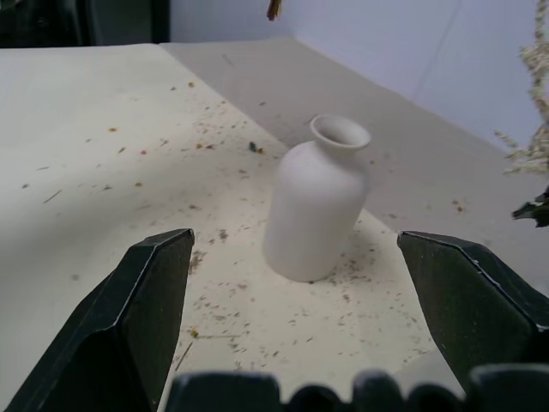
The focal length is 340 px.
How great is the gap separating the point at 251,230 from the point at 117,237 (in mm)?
123

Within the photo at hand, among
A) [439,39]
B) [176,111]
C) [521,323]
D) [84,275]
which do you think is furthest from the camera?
[439,39]

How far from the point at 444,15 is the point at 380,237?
492 millimetres

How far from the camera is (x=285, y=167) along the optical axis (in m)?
0.26

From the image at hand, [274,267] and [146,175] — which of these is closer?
[274,267]

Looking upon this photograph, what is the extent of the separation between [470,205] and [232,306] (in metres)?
0.36

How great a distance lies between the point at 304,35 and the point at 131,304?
3.023 ft

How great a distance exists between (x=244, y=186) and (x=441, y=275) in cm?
31.2

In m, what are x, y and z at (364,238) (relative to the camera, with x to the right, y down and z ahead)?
(0.101, 0.034, 0.360)

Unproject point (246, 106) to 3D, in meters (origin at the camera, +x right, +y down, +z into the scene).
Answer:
(-0.038, -0.158, 0.536)

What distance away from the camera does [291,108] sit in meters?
0.56

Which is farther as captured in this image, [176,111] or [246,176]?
[176,111]

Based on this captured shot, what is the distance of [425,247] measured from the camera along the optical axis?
9.2 centimetres

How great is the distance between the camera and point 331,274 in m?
0.32

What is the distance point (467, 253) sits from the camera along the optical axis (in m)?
0.07

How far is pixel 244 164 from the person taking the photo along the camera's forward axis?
41.7cm

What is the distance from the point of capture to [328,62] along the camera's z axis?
31.28 inches

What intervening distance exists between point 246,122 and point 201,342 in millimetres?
338

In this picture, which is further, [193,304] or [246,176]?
[246,176]

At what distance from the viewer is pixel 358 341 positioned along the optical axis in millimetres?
268

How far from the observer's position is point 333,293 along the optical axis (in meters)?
0.30

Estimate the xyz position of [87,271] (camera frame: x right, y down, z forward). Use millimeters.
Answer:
(-146, 52, 267)

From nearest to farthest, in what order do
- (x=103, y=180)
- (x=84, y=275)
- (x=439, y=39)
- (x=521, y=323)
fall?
(x=521, y=323)
(x=84, y=275)
(x=103, y=180)
(x=439, y=39)
